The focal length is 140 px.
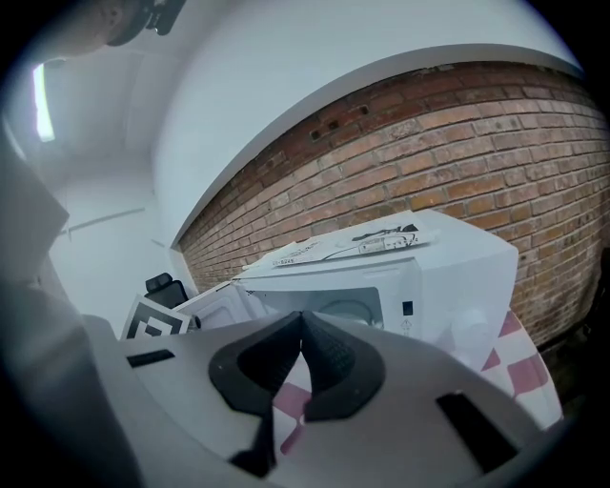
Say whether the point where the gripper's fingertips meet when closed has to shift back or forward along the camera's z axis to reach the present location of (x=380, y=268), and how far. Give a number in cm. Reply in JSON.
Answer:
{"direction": "forward", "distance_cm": 3.8}

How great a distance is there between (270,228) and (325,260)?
0.560 metres

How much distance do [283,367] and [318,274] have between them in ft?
0.407

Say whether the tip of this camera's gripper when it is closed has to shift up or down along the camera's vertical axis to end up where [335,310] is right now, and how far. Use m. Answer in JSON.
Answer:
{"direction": "down", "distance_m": 0.154}

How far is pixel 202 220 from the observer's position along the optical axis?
108.6 cm

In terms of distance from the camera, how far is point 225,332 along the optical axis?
0.197 ft

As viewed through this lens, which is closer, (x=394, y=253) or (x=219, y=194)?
(x=394, y=253)

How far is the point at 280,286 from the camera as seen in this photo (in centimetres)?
23.4

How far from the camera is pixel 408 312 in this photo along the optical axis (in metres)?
0.140

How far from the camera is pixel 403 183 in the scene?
0.383 metres

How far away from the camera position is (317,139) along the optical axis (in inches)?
18.56

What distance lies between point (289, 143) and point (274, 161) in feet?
0.350

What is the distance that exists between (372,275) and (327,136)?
51.3 cm

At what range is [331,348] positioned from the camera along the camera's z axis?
6.3 centimetres

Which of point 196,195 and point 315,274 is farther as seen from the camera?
point 196,195

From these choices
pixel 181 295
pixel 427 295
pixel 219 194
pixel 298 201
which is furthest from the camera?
pixel 181 295

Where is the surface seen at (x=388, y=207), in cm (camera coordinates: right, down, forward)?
(27.5, -10.9, 42.7)

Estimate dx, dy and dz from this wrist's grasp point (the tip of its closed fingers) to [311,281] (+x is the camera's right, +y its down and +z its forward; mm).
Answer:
(17, 5, 91)

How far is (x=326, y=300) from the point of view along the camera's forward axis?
0.460 meters

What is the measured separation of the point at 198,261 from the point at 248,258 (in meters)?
1.006

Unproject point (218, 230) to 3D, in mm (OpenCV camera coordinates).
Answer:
(-635, -76, 977)

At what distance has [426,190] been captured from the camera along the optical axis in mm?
353

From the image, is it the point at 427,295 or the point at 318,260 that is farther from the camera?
the point at 318,260

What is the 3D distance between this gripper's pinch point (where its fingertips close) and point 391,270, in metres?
0.107

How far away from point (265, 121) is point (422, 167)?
53.2 centimetres

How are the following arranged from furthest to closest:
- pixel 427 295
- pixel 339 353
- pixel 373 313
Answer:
pixel 373 313 > pixel 427 295 > pixel 339 353

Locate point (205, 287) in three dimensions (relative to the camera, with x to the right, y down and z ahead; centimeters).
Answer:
(-124.0, 58.9, 155.5)
